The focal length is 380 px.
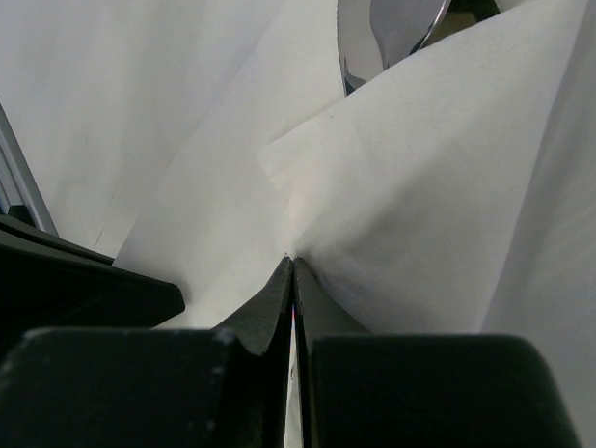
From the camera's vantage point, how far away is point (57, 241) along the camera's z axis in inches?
5.89

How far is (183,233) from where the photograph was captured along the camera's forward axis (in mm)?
187

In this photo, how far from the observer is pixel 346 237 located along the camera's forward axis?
0.125 metres

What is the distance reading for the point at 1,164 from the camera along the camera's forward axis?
34.2 centimetres

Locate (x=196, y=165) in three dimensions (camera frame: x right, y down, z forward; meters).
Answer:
(-0.048, -0.028, 0.178)

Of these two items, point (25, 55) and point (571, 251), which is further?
point (25, 55)

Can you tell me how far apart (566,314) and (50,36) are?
1.091 feet

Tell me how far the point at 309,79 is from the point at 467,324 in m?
0.097

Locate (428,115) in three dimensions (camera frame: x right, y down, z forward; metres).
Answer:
(0.035, -0.029, 0.101)

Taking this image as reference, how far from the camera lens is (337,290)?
5.13 inches

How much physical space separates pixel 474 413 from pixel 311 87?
12.5 cm

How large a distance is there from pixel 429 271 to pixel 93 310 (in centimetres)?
12.5

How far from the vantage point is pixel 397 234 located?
0.113 m

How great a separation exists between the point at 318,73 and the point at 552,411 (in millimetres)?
125

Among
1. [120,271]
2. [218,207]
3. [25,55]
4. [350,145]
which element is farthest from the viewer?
[25,55]

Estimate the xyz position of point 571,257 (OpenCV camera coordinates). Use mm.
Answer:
(70, 8, 96)

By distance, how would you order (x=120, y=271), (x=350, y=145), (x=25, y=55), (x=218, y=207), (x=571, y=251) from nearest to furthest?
(x=571, y=251), (x=350, y=145), (x=120, y=271), (x=218, y=207), (x=25, y=55)

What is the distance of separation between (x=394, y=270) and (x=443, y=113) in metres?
0.047

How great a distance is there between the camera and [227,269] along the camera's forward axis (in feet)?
0.572

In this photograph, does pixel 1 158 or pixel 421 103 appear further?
pixel 1 158

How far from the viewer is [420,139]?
0.103 m

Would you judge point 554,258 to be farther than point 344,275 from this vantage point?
No

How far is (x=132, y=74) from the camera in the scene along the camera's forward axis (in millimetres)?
205
